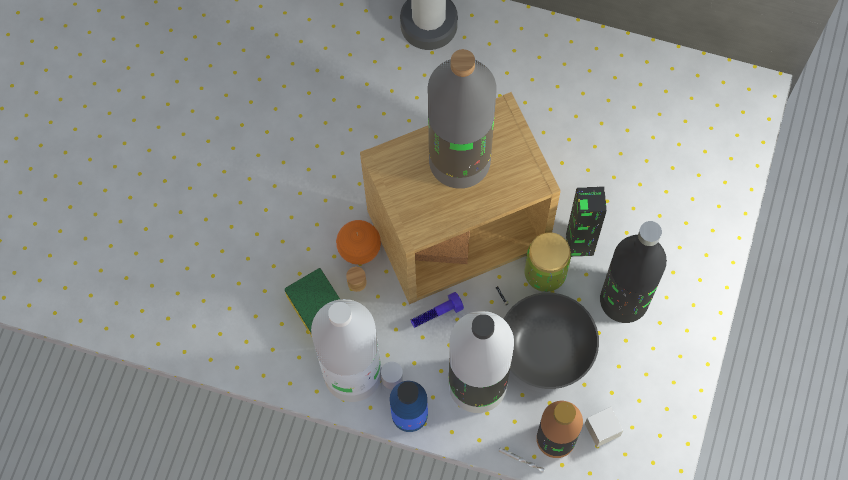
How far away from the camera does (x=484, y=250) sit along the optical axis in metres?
2.287

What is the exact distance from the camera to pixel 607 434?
215.9cm

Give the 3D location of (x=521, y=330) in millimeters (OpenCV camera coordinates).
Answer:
(149, 138, 2248)

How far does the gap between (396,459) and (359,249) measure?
2.303ft

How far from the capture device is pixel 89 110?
2390 millimetres

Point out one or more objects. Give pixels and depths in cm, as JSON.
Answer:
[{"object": "cylinder", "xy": [391, 374], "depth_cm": 219.2}, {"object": "bowl", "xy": [551, 340], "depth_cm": 224.5}]

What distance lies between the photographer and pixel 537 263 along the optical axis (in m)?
2.185

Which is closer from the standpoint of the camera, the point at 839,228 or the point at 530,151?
the point at 530,151

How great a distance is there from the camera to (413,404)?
2097mm

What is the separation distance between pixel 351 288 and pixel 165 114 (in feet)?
1.408

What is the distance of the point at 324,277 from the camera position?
7.381ft

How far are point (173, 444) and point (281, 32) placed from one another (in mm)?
868

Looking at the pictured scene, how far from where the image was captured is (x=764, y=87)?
94.17 inches

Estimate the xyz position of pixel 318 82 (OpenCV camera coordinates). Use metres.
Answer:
(-0.172, -0.257, 2.403)

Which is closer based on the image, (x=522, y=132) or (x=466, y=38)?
(x=522, y=132)

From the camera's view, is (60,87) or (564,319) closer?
(564,319)

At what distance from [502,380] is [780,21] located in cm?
71.2

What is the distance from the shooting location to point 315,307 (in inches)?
87.93
